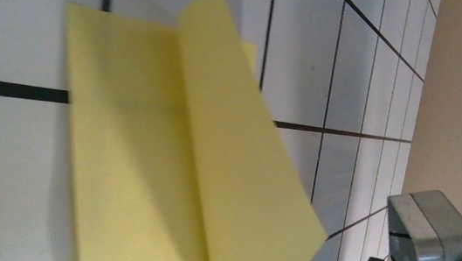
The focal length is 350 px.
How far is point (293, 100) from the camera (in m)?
0.224
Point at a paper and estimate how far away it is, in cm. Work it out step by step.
Pixel: (140, 176)
Edges: (74, 196), (295, 171)
Size in the image = √((295 − 74)² + (196 − 171)²) = 222 px
Actual size ≈ 8.2 cm
Distance = focal length × actual size ÷ size in the image = 350 × 8.2 ÷ 222 = 12.9 cm
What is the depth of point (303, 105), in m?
0.237
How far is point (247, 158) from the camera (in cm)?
14.1
